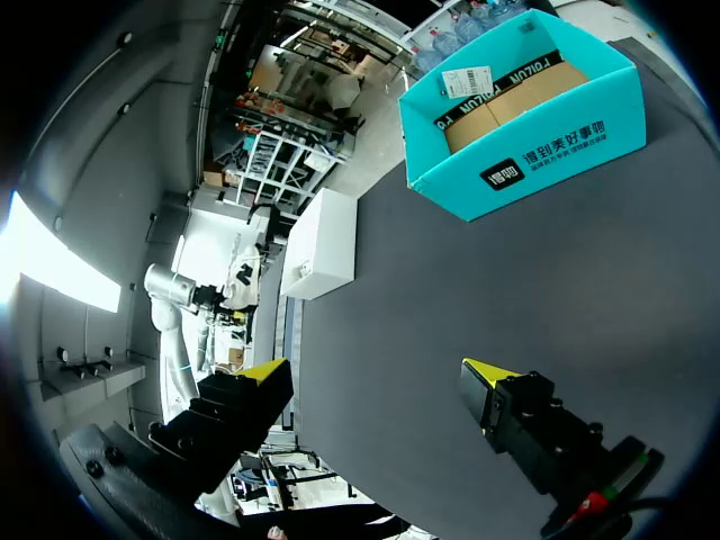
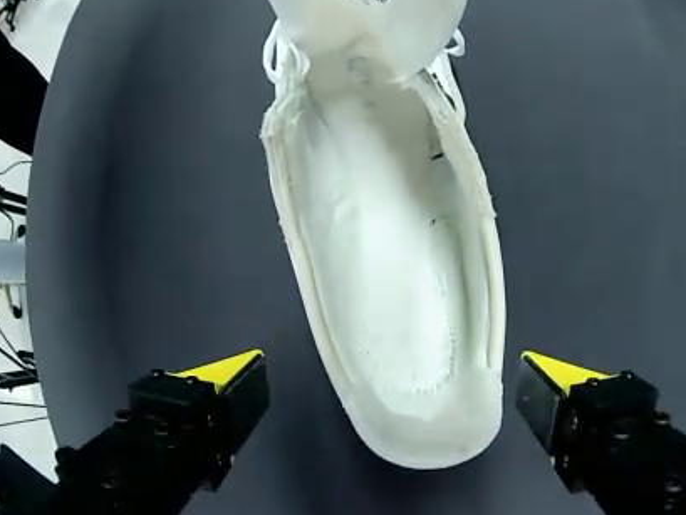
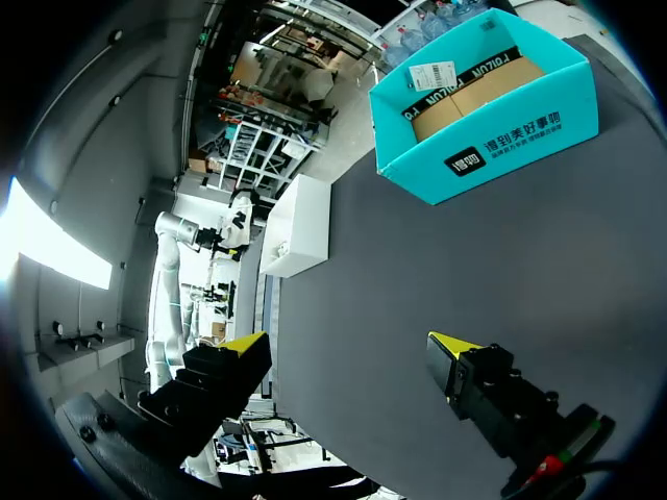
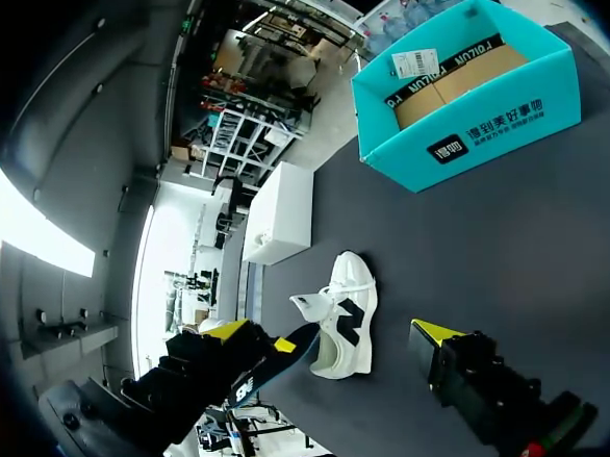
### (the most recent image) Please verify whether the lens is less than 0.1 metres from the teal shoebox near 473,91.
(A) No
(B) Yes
A

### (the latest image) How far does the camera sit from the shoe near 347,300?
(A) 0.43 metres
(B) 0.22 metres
A

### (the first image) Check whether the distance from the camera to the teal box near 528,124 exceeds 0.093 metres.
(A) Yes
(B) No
A

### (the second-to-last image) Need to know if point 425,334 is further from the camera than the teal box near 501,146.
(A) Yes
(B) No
A

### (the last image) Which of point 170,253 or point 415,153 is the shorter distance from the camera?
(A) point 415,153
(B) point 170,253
A

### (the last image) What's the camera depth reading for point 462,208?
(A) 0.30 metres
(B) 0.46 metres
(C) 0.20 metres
A

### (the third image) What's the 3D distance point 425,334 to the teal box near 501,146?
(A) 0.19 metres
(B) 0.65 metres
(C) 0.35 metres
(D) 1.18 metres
C

